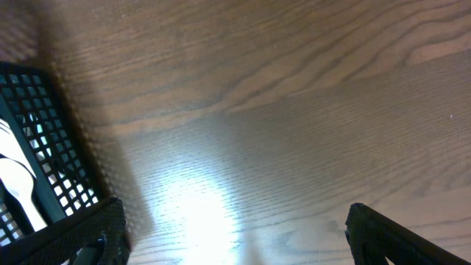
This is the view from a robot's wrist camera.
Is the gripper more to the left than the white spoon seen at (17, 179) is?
Nope.

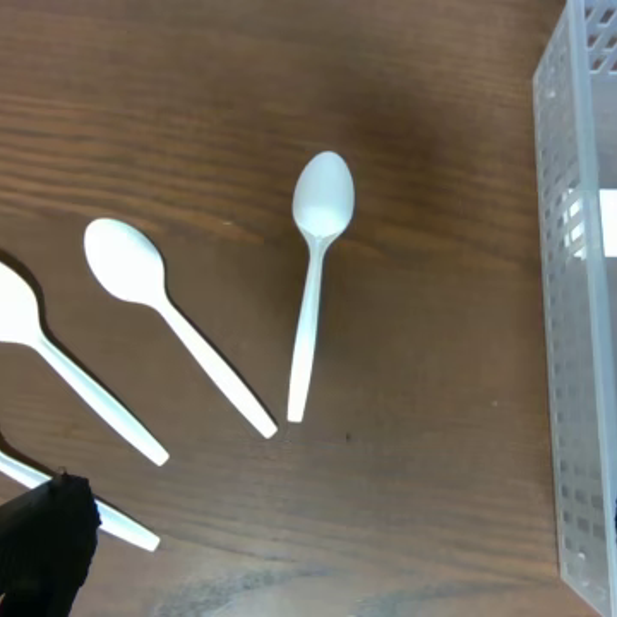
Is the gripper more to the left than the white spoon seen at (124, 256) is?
Nope.

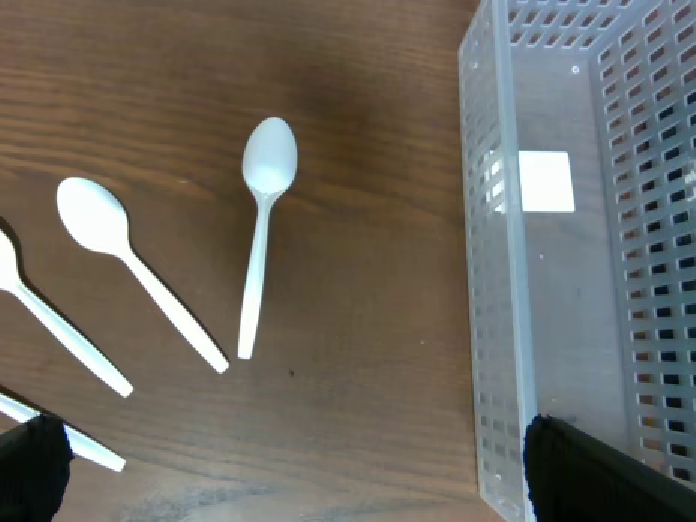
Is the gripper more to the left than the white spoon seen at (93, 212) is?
Nope.

